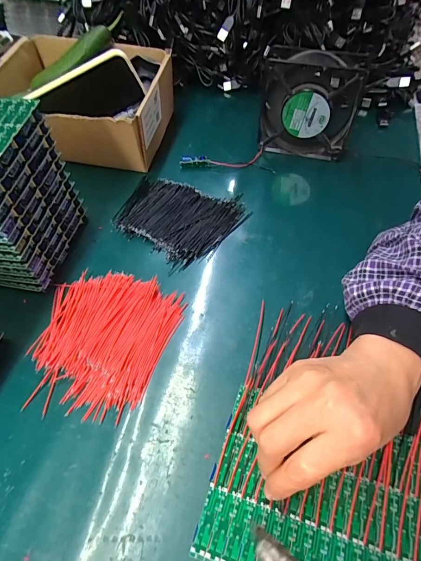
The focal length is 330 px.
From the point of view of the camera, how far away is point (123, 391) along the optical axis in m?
0.297

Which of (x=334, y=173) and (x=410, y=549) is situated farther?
(x=334, y=173)

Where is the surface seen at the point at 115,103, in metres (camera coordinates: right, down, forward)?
(-0.128, -0.238, 0.463)

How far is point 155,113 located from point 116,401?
0.372 metres

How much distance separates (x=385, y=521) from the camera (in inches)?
8.81

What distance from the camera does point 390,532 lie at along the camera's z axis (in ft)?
0.724

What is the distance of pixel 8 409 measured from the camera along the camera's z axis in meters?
0.295

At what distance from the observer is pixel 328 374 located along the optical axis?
0.729 ft

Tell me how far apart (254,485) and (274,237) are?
262 millimetres

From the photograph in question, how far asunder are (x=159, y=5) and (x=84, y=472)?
1.902 ft

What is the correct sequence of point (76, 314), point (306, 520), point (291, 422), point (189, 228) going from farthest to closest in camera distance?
point (189, 228)
point (76, 314)
point (306, 520)
point (291, 422)

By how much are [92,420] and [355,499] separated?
0.713ft

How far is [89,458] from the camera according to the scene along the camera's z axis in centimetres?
27.1

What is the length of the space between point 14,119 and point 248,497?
36.6 centimetres

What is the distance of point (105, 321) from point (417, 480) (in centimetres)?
29.3

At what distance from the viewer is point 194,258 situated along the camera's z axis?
0.385m

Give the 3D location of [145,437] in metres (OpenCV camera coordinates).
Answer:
(-0.055, 0.133, 0.278)

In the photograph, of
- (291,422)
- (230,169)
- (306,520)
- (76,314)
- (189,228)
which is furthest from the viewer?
(230,169)

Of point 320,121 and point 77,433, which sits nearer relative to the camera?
point 77,433

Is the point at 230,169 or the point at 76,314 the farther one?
the point at 230,169

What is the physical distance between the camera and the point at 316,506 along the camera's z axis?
0.761 feet

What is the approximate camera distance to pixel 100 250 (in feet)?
1.306

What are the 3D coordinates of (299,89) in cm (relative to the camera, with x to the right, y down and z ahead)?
(11.0, -23.6, 41.9)
